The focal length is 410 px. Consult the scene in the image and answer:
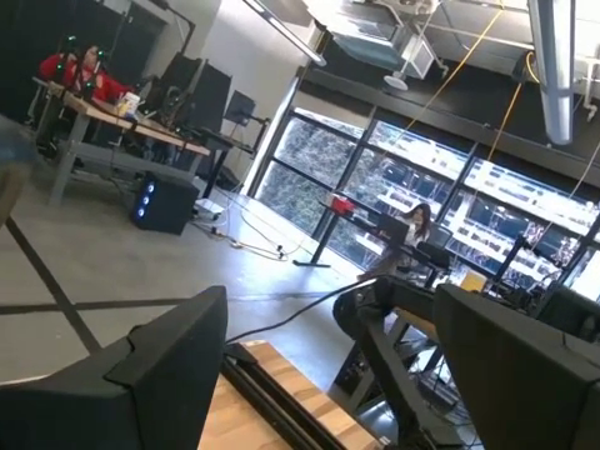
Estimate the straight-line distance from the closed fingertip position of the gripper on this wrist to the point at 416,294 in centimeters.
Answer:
53.4

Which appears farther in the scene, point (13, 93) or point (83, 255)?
point (13, 93)

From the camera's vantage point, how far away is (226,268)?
3665 mm

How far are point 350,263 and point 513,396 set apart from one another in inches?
190.41

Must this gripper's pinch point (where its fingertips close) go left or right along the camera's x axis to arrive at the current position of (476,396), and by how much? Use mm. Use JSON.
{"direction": "right", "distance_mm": 28}

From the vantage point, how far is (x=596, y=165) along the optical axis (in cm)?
379.3

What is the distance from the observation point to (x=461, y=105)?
446.9cm

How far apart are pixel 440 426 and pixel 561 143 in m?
4.271

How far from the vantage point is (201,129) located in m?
3.810

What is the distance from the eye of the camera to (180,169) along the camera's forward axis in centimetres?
384.7

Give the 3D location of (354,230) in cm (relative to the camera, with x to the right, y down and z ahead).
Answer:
(65.6, 6.9, 490.8)

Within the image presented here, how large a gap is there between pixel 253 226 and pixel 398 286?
4586 mm

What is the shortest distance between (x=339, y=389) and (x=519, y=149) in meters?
3.142

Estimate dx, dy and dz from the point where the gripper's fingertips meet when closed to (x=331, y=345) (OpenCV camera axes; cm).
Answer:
(23.3, 89.9, 296.6)

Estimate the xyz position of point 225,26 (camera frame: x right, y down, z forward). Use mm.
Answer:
(-832, -2214, 4527)

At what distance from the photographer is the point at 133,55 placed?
3.905 metres

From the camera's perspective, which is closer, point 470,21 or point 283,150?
point 470,21

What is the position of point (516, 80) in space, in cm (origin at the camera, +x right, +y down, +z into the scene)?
(224.3, -149.2, 417.7)

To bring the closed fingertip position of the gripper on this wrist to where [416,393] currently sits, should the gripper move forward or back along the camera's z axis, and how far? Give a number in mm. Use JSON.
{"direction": "forward", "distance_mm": 491}

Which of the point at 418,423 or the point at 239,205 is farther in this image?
the point at 239,205

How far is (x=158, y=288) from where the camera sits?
2748 mm

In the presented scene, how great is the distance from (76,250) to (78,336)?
0.973 metres

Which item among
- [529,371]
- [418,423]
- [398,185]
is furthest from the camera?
[398,185]

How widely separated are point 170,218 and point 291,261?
1.620m

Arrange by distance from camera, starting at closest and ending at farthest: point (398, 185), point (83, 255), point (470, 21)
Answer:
point (83, 255) → point (470, 21) → point (398, 185)

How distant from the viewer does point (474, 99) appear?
4.410m

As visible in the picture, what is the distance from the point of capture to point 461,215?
14.030ft
